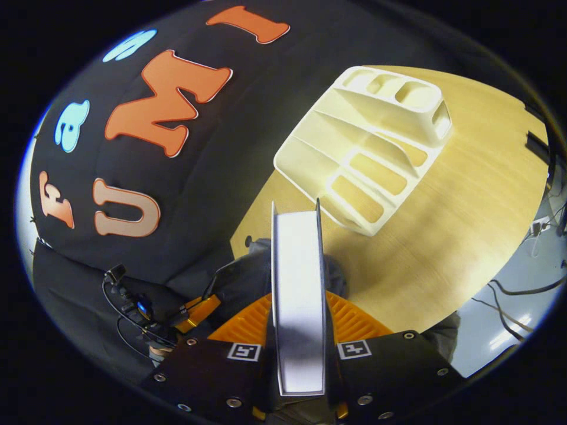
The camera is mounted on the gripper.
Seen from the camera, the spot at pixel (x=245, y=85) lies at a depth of 43.7 cm.
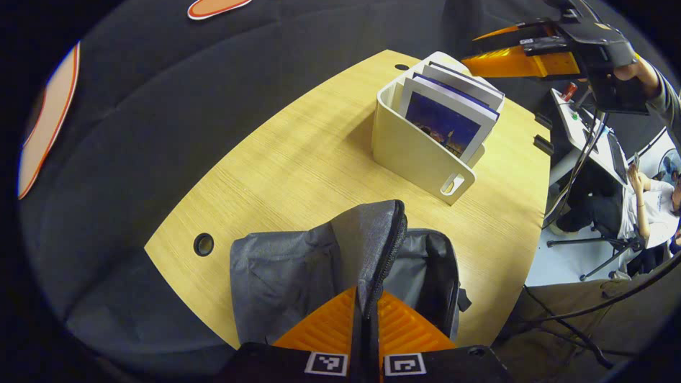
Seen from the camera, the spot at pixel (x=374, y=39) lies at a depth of 68.7 cm.
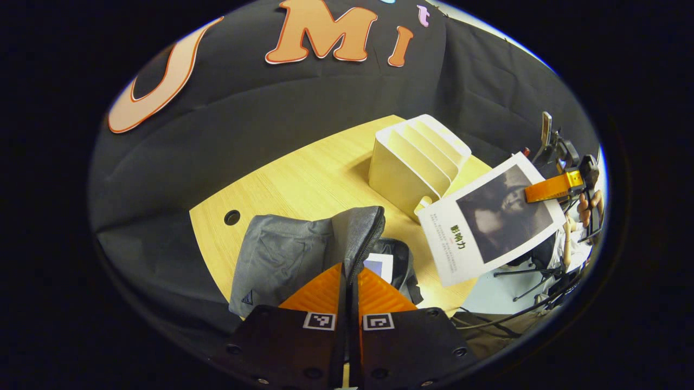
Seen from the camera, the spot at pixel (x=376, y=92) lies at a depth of 65.9 cm.
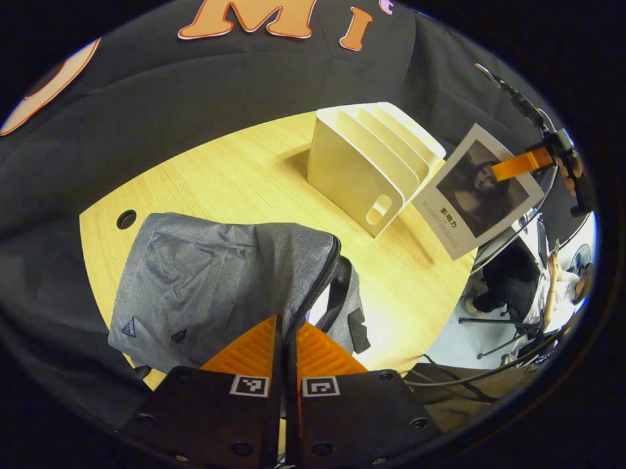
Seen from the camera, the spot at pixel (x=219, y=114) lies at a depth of 44.8 cm.
